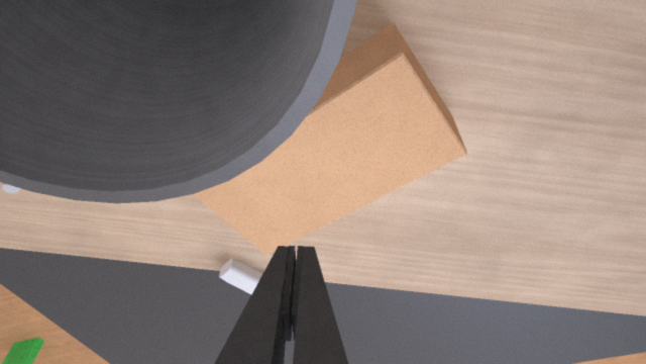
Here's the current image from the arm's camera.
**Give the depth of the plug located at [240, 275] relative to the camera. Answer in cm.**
25.7 cm

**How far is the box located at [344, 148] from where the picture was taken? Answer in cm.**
17.2 cm

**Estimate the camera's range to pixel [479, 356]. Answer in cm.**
32.9 cm

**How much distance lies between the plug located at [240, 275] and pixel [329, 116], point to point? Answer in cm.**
13.3 cm

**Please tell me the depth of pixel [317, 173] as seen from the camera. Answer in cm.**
18.1 cm

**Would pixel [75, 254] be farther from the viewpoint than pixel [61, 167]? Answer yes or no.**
yes

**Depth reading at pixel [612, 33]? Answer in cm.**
17.2 cm

